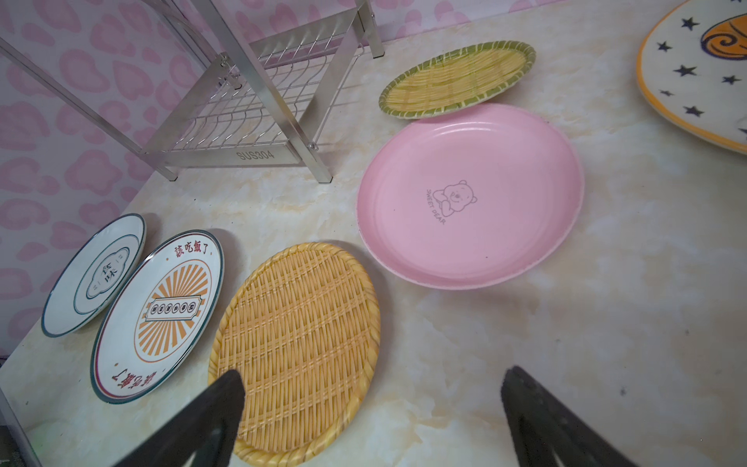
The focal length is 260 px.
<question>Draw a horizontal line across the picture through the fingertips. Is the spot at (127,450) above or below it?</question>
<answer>The spot at (127,450) appears below the fingertips in the picture.</answer>
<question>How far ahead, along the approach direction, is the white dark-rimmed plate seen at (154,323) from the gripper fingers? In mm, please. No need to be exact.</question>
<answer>About 191 mm, forward only.</answer>
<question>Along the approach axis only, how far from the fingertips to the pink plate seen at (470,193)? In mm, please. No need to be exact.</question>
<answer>191 mm in the pointing direction.</answer>
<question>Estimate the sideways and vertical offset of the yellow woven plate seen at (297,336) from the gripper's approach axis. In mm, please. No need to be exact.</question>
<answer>In the end effector's frame, pointing the fingers straight at the yellow woven plate seen at (297,336) calls for a shift of 73 mm to the left and 107 mm down.</answer>
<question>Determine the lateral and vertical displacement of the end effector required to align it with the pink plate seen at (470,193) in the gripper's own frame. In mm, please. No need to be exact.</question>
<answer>That's 99 mm to the right and 5 mm up.</answer>
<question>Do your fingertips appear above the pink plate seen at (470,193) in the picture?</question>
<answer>No.</answer>
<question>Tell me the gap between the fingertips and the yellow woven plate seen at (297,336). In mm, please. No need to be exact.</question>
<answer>About 177 mm.</answer>
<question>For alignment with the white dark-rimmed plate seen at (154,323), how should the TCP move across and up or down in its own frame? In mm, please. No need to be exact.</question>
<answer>In the gripper's own frame, pointing the fingers straight at the white dark-rimmed plate seen at (154,323) calls for a shift of 284 mm to the left and 160 mm down.</answer>
